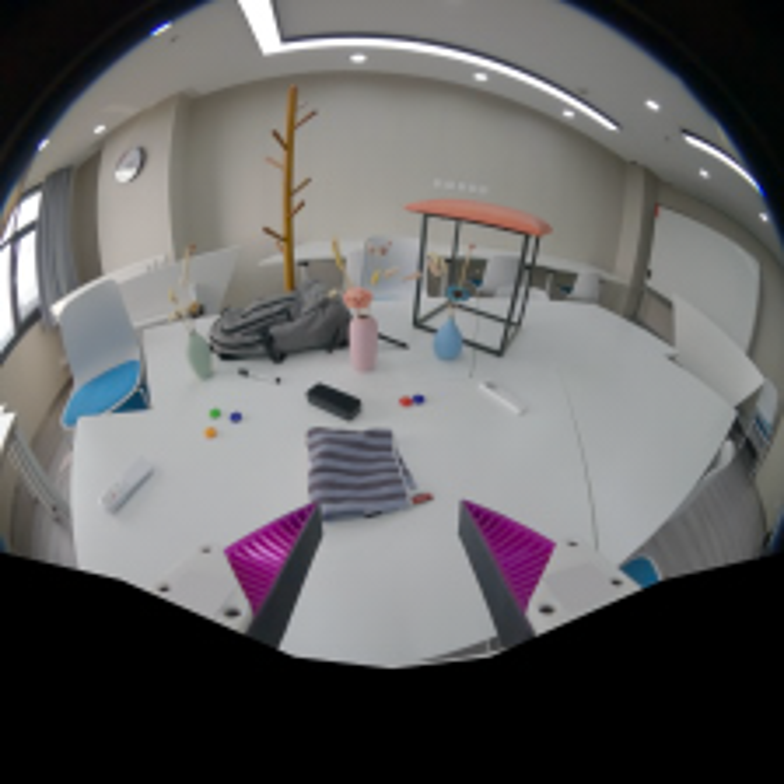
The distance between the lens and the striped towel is 529 mm.
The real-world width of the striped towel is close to 176 mm.
